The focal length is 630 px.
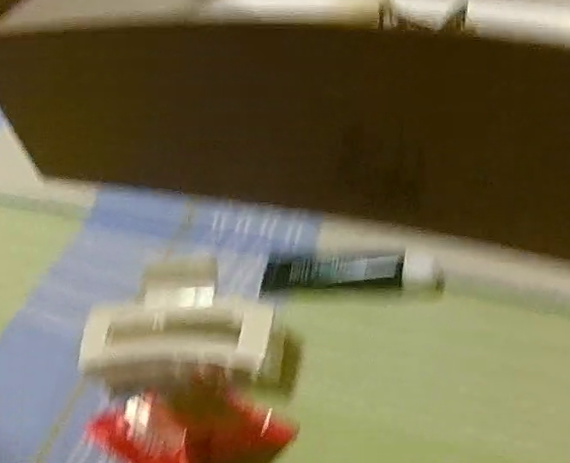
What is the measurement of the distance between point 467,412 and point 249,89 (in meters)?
0.159

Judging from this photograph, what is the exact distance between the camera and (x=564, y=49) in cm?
19.6

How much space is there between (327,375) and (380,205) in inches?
3.28

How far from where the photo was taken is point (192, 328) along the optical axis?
0.264 meters

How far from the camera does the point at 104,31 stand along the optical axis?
10.65 inches

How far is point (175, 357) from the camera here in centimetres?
25.2

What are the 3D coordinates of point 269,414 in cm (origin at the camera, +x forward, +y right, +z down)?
(25.0, -0.6, 7.3)

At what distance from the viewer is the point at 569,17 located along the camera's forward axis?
40.7cm

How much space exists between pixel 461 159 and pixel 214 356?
0.127 meters

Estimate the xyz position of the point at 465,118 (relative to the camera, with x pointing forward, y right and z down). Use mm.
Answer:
(237, 69, -44)

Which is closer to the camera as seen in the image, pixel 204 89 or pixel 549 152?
pixel 549 152

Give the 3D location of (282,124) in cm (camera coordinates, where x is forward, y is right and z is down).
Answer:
(27.8, -0.1, -4.7)

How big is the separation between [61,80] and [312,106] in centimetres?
13.5

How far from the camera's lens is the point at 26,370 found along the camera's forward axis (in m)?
0.292

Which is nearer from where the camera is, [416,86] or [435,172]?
[416,86]

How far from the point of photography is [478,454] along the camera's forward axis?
22.3 cm

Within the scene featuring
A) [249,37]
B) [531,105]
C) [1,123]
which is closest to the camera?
[531,105]

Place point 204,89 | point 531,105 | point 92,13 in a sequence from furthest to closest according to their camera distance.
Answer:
point 92,13
point 204,89
point 531,105

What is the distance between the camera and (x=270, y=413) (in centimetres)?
25.1

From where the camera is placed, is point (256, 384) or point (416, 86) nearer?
point (416, 86)

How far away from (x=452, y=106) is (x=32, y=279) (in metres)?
0.238

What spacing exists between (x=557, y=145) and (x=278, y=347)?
0.139m

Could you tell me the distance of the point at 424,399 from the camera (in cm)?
24.5
